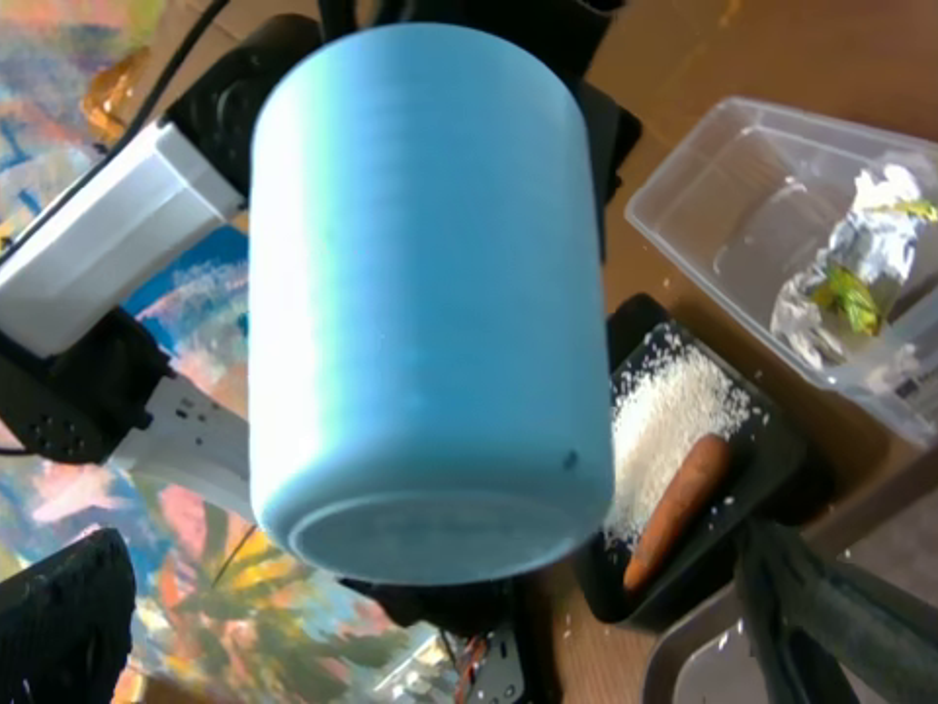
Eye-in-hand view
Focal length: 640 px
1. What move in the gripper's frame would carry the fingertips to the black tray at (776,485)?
8.4 inches to the right, then 6.4 inches down, then 9.5 inches forward
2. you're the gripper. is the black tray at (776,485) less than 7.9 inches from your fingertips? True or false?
false
